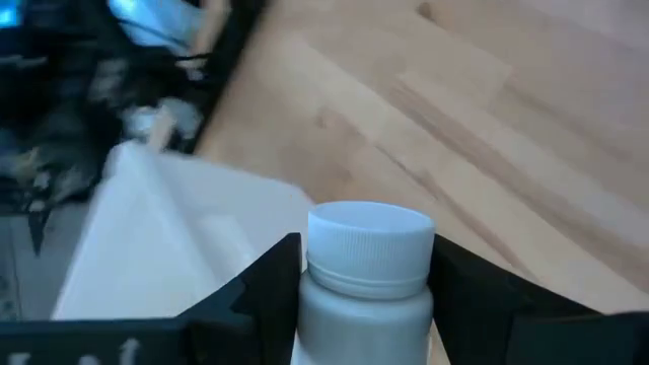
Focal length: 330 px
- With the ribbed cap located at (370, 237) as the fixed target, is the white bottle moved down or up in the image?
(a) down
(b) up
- (b)
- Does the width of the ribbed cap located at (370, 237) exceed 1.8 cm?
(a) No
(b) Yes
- (b)
